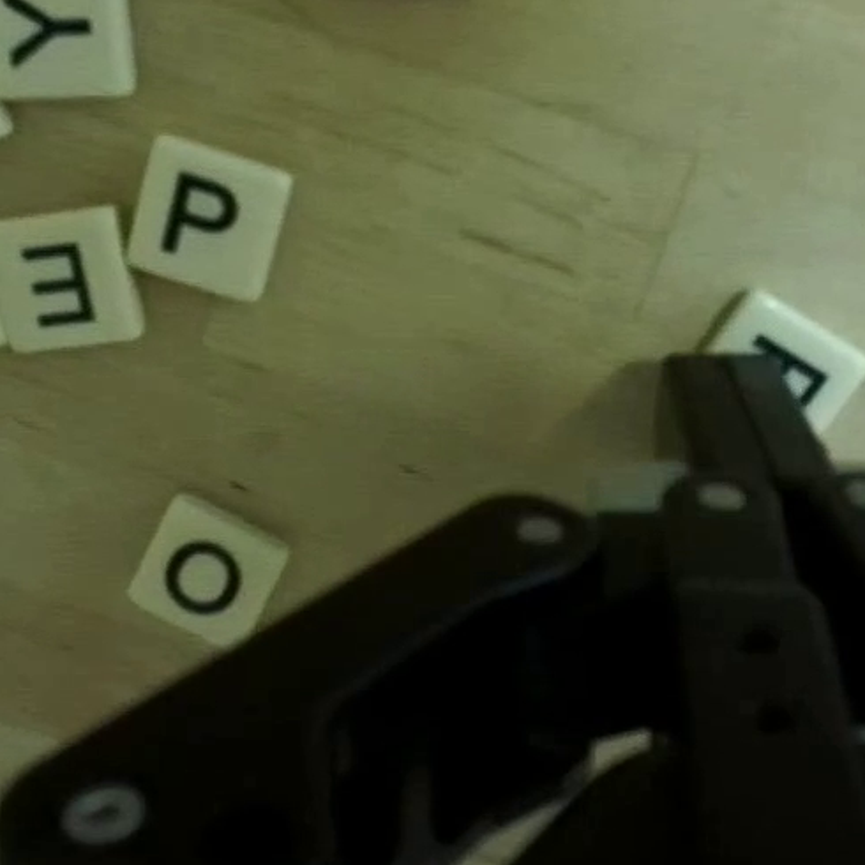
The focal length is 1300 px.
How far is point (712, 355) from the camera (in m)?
0.17
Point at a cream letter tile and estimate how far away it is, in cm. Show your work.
Position in the image: (835, 361)
Edge pixels: (725, 311), (850, 400)
Apparent size = √((850 − 725)² + (400 − 311)²) = 153 px
Physical size ≈ 2.1 cm
Distance = focal length × physical size / apparent size = 1300 × 2.1 / 153 = 17.8 cm
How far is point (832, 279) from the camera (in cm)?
17.0
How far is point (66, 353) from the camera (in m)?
0.18
